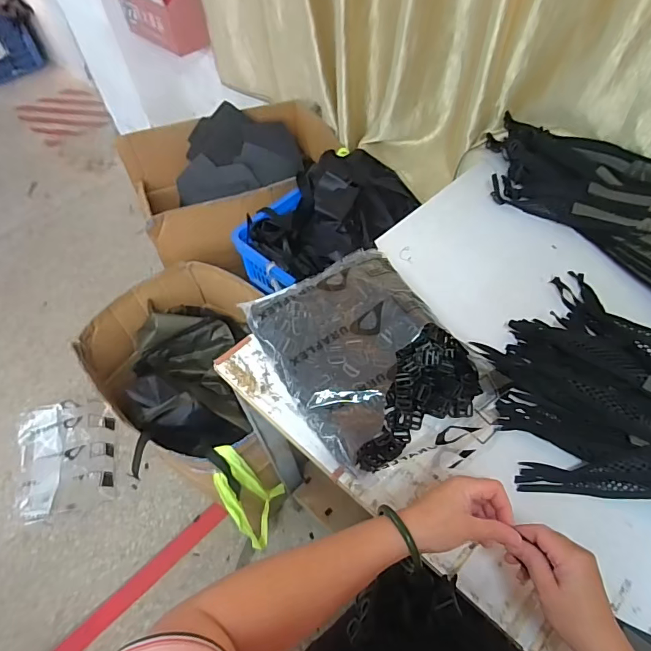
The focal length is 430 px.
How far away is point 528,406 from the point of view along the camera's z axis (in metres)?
0.599

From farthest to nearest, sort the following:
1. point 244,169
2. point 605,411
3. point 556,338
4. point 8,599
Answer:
point 244,169
point 8,599
point 556,338
point 605,411

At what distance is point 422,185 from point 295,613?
105.3cm

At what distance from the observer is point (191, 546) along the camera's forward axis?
3.977 ft

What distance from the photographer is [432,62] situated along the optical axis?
103.4cm

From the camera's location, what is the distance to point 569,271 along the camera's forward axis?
77.0 centimetres

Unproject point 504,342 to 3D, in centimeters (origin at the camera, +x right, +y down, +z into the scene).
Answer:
(29.6, 3.0, 68.1)

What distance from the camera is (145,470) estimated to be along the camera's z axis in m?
1.340

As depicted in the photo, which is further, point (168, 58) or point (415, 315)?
point (168, 58)

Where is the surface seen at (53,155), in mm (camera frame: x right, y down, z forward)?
(-1255, -782, 2311)

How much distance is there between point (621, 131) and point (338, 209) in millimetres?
617

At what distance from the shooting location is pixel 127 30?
68.96 inches

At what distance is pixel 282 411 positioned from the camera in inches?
25.13

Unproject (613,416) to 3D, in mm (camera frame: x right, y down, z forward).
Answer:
(396, 124, 542)

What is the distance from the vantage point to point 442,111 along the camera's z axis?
112.3cm

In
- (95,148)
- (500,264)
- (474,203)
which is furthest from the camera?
(95,148)

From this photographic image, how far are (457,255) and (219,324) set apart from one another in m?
0.711

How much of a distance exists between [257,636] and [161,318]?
2.981 ft

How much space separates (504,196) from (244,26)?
1.054 metres

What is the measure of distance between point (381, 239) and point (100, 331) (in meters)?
0.710

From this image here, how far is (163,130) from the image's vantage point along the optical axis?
55.54 inches

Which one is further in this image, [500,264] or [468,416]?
[500,264]

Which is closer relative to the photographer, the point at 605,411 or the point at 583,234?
the point at 605,411
